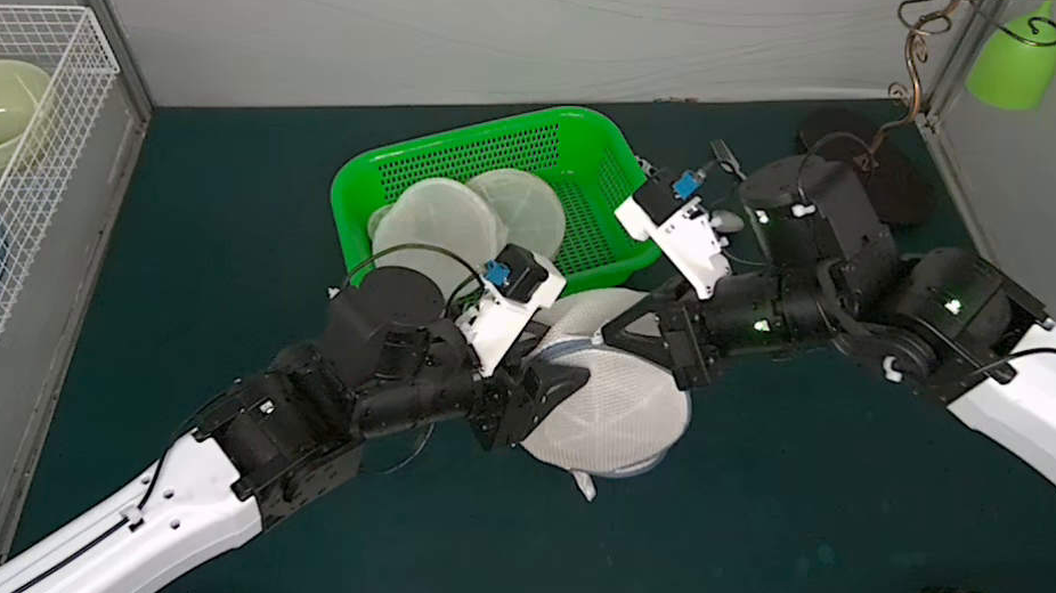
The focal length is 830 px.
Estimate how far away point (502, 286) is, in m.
0.590
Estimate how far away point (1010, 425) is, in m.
0.448
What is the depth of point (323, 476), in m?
0.520
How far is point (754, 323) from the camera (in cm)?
56.4
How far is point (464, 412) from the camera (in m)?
0.608
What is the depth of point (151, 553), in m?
0.460
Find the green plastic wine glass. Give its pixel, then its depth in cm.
(1017, 67), 96.6 cm
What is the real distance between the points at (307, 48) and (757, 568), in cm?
86.3
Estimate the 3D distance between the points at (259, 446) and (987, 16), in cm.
107.7
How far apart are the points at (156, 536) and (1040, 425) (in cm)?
48.3
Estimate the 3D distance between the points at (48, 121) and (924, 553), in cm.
91.7
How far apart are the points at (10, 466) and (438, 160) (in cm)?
60.2
